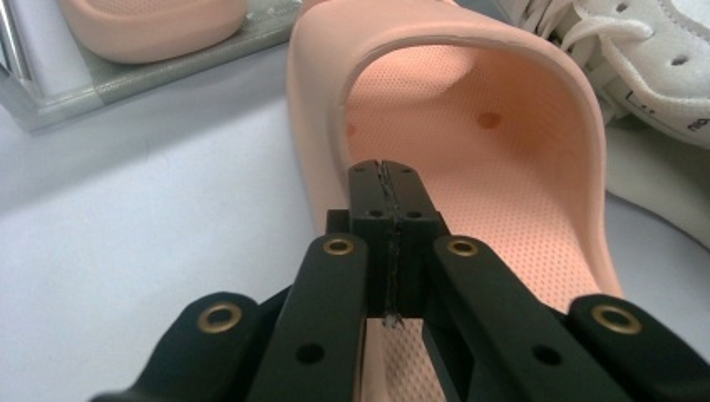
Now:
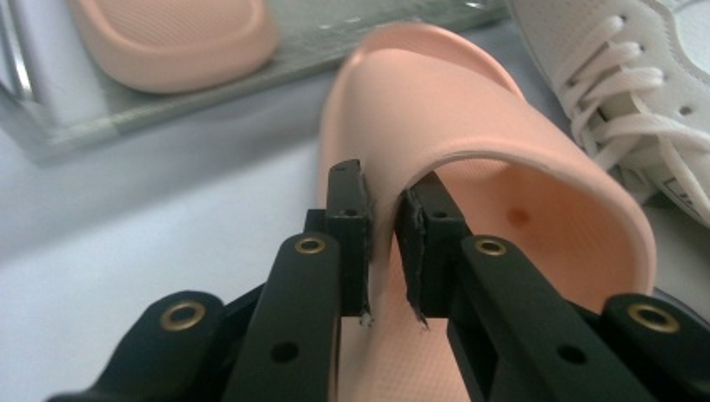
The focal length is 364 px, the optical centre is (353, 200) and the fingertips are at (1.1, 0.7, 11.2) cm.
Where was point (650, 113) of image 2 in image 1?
[590, 16]
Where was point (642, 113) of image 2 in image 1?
[583, 19]
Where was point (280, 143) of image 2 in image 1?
[253, 101]
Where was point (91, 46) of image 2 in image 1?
[73, 24]
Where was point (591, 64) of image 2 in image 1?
out of view
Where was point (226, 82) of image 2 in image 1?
[200, 50]
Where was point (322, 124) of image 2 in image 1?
[286, 80]
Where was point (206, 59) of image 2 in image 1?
[176, 24]
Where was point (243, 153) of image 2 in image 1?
[219, 112]
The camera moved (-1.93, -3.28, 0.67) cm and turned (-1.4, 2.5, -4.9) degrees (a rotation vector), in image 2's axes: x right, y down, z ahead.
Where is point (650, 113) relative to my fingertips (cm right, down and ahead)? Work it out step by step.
Same point in image 1: (590, 16)
Lens distortion: small
With the camera's turn undone = (590, 16) rotated by (1.4, -2.5, 4.9) degrees = (585, 30)
Shift in y = 30 - 113 = -83 px
Pixels from centre = 30 - 200 = -170 px
Depth = (focal length * move down - pixels from centre * move ahead) / shift = (364 * (-3.28) - (-170) * 0.67) / (-83) = (-1193.92 - (-113.9)) / (-83) = -1080.02 / (-83) = 13.0 cm
Right of the camera: about 10.8 cm
Down from the camera: about -3.2 cm
Offset = (right, down, depth) - fingertips = (10.8, -3.2, 13.0) - (1.1, 0.7, 11.2) = (9.7, -3.9, 1.8) cm
Between the fingers? no
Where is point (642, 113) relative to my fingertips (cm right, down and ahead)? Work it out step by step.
Same point in image 1: (583, 19)
Lens distortion: small
With the camera's turn undone = (583, 19) rotated by (1.4, -2.5, 4.9) degrees = (578, 32)
Shift in y = 32 - 113 = -81 px
Pixels from centre = 32 - 200 = -168 px
Depth = (focal length * move down - pixels from centre * move ahead) / shift = (364 * (-3.28) - (-168) * 0.67) / (-81) = (-1193.92 - (-112.56)) / (-81) = -1081.36 / (-81) = 13.4 cm
Right of the camera = (x - centre x) * depth / focal length = (642 - 353) * 13.4 / 364 = 10.6 cm
Down from the camera = (y - centre y) * depth / focal length = (113 - 200) * 13.4 / 364 = -3.2 cm
Offset = (right, down, depth) - fingertips = (10.6, -3.2, 13.4) - (1.1, 0.7, 11.2) = (9.5, -3.9, 2.2) cm
Between the fingers? no
